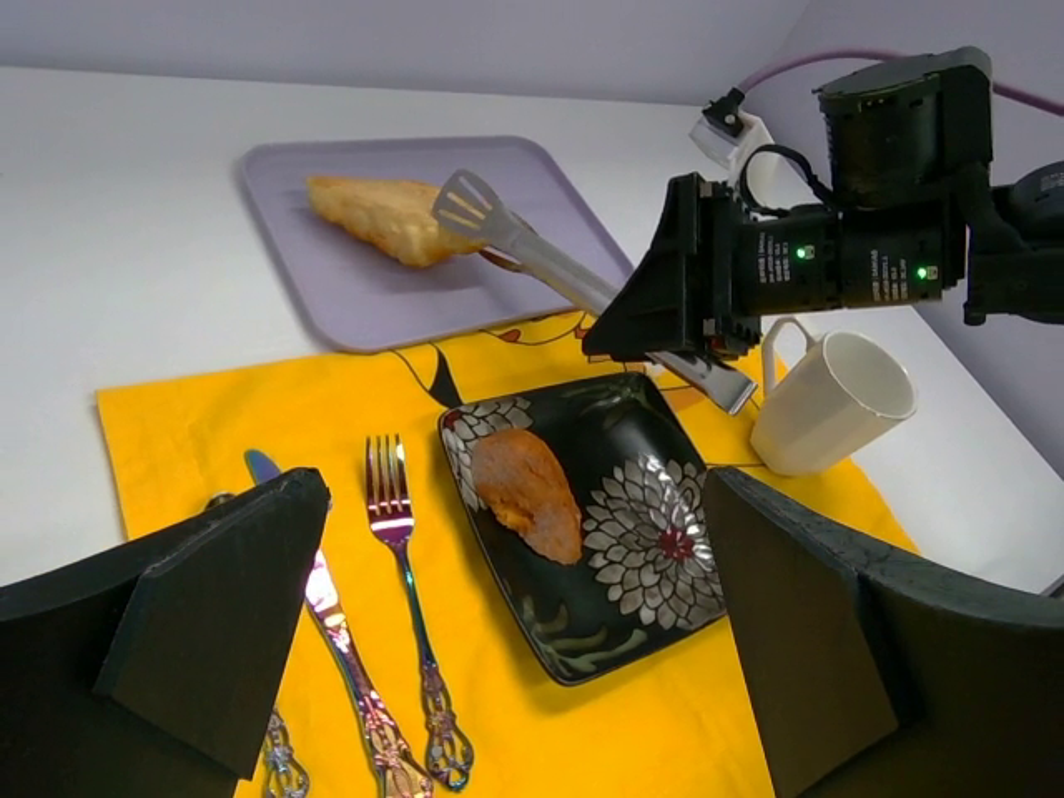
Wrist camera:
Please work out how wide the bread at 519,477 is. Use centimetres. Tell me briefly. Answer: Something like 5.3 centimeters.
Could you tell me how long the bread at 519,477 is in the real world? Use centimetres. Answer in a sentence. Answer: I'd guess 10.0 centimeters.
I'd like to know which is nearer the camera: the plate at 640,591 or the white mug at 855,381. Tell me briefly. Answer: Should be the plate.
